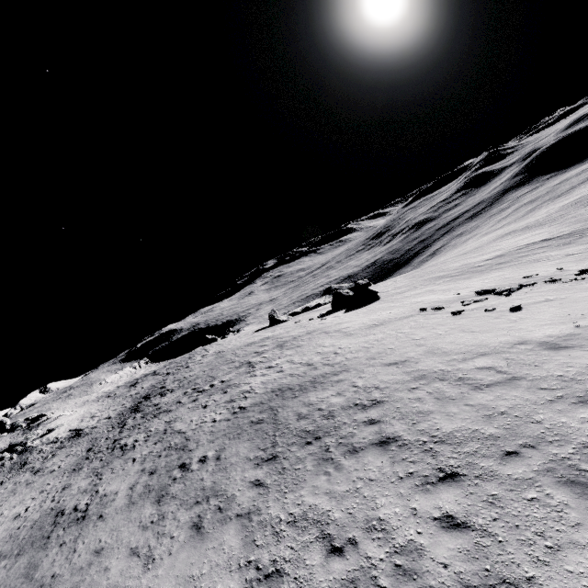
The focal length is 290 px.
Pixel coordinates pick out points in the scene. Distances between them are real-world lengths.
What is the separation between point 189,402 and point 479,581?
68.5ft

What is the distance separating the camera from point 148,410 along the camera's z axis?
88.1 feet

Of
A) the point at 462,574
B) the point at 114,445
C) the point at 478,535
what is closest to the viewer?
the point at 462,574

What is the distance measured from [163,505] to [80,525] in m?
5.06

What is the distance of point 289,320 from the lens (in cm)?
4575

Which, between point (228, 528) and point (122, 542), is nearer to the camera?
point (228, 528)

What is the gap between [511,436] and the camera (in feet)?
21.6

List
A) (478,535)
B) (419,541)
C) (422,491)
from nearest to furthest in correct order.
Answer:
(478,535) → (419,541) → (422,491)

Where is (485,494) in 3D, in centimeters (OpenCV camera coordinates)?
(363, 381, 557)

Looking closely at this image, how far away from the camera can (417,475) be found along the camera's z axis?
22.0 feet

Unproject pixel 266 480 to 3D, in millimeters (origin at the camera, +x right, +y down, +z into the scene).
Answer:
(-840, 5765, 9109)

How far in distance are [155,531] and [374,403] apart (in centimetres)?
817

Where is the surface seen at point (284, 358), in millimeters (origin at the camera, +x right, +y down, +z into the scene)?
(-700, 4699, 21328)

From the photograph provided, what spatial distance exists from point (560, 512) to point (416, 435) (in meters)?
3.39

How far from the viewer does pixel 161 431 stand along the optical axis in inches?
750

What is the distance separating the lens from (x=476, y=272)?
33.8 m

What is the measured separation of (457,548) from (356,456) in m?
3.50

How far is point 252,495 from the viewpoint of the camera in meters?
8.73

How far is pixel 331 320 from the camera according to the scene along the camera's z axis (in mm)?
30578

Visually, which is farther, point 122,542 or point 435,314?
point 435,314

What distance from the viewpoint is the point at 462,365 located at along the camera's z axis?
34.4 feet

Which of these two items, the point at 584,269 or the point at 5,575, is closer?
the point at 5,575

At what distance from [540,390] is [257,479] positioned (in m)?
8.48
